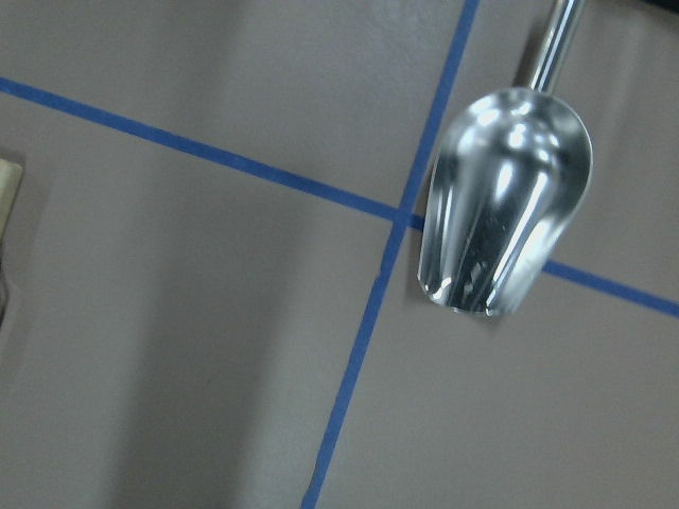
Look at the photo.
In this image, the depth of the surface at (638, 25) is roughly 0.349 meters.
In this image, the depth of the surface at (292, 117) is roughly 0.343 meters.
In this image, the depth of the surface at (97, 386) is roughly 0.340 meters.
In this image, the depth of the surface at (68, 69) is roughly 0.339 meters.
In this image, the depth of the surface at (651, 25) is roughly 0.349 meters.
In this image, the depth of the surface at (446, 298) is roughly 0.334 meters.
